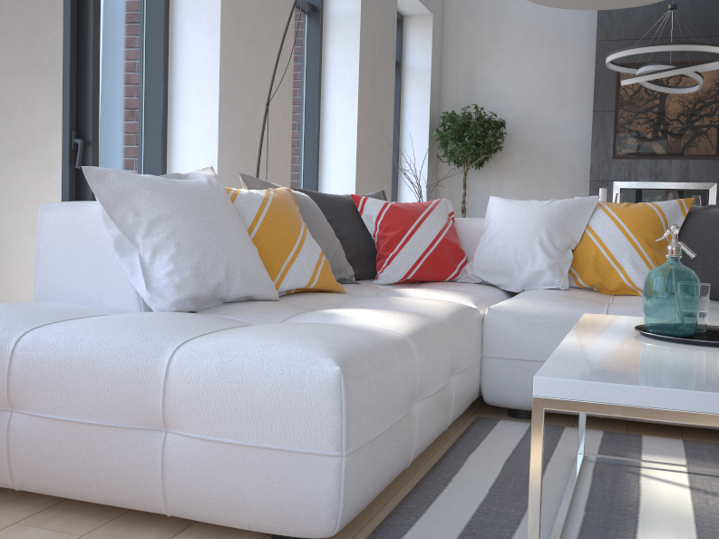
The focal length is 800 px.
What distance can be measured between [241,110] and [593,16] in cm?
533

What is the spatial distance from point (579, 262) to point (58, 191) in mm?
2221

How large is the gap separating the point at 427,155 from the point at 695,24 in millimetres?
3041

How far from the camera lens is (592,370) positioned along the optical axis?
4.59ft

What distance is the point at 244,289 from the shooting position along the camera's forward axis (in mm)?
2436

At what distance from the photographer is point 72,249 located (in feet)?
7.90

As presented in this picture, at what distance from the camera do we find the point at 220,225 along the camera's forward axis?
2399 mm

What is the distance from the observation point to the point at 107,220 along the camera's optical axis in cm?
231

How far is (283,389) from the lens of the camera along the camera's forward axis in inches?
63.5

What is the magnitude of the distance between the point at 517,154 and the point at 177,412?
7840 millimetres

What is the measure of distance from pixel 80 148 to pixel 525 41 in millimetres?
6193

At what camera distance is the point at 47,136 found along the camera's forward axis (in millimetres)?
3363

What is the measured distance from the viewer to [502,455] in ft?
7.83

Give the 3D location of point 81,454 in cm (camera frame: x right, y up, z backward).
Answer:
(-61, -41, -179)

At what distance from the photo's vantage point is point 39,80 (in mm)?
3303

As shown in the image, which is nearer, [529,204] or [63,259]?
[63,259]

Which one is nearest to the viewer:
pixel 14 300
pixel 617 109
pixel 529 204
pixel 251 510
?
pixel 251 510

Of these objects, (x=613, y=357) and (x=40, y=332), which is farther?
(x=40, y=332)

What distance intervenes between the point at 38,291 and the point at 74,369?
77cm

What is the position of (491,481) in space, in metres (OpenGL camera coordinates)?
(0.35, -0.56, -2.14)

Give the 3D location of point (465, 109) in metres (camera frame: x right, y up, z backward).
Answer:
(1.16, 1.74, -8.74)

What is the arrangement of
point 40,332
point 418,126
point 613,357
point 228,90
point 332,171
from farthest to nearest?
point 418,126 > point 332,171 > point 228,90 > point 40,332 > point 613,357
